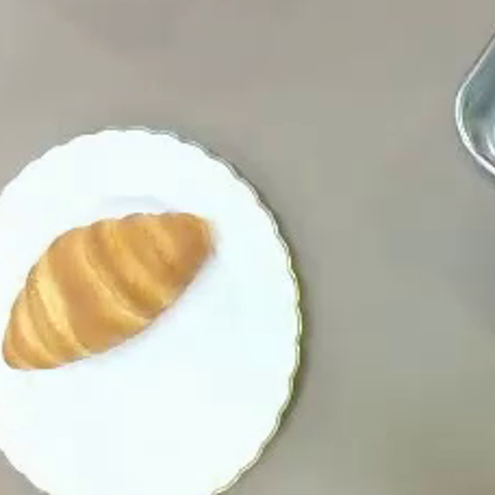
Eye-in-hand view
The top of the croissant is 0.030 m above the table.
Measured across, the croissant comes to 0.064 m.
